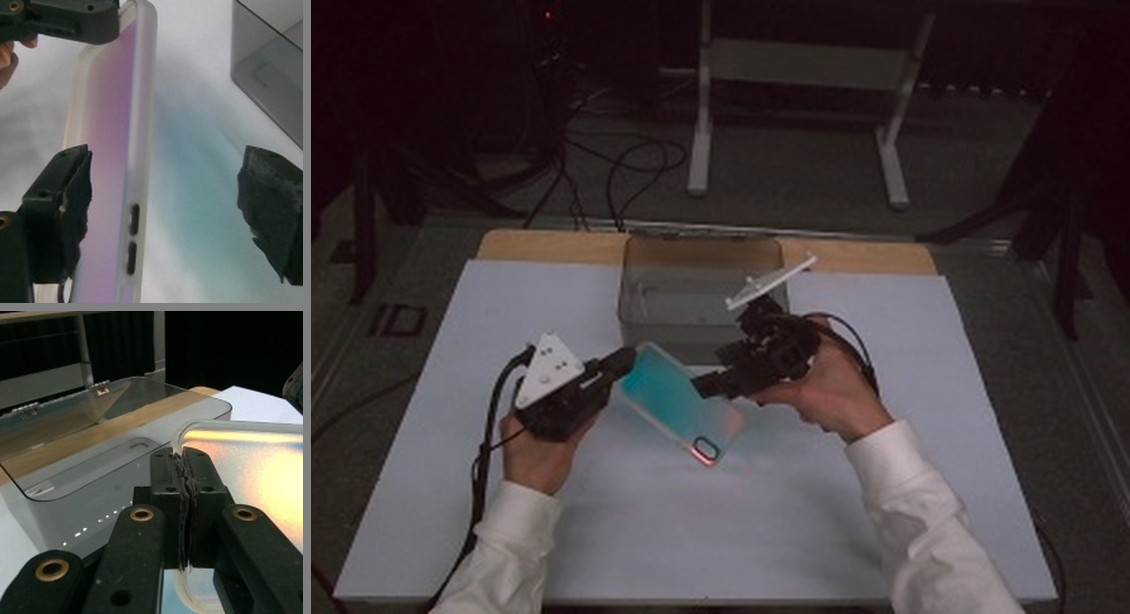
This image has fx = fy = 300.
What is the distance between the camera and point x=159, y=281?
[a] 0.239 m
[b] 0.077 m
[c] 0.136 m
Answer:
[a]
Could you estimate how far point x=116, y=169 is from the camera?
[a] 0.124 m
[b] 0.284 m
[c] 0.188 m
[d] 0.082 m
Answer:
[a]
Is the case at x=110, y=125 out past 0.08 m from the camera?
[a] No
[b] Yes
Answer:
[b]
Point x=159, y=254 is how far from the camera?
[a] 0.163 m
[b] 0.108 m
[c] 0.247 m
[d] 0.374 m
Answer:
[c]
